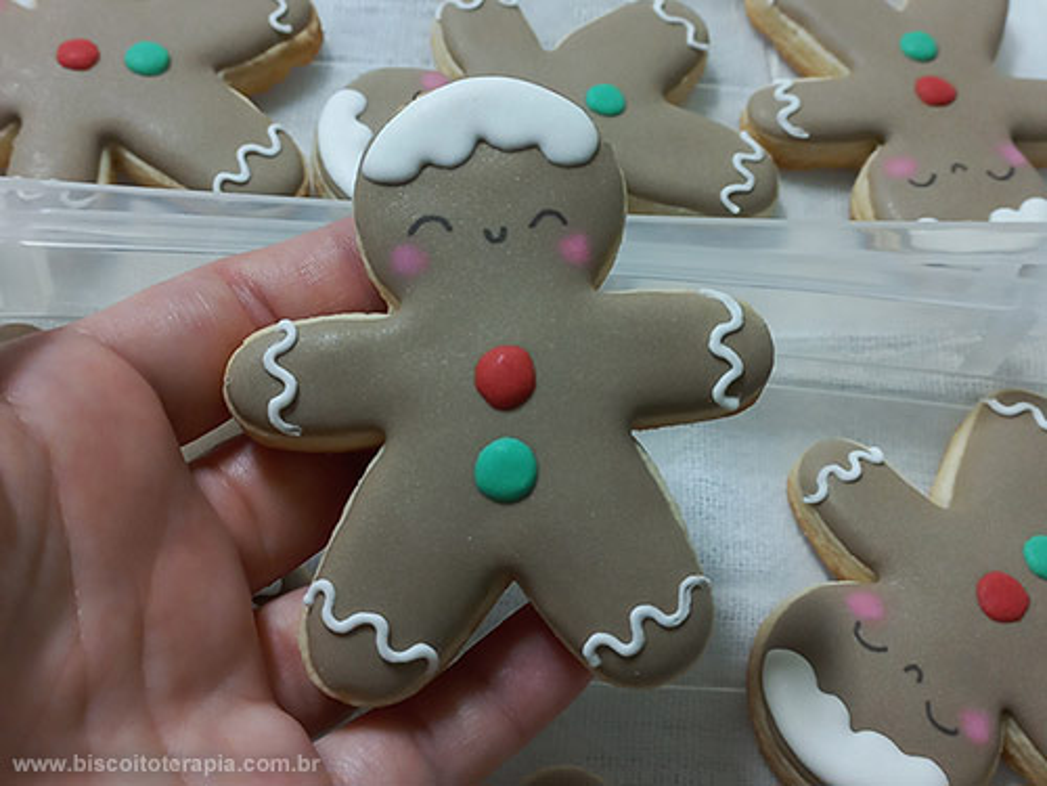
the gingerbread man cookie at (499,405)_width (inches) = 3.2
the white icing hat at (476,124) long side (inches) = 1.4
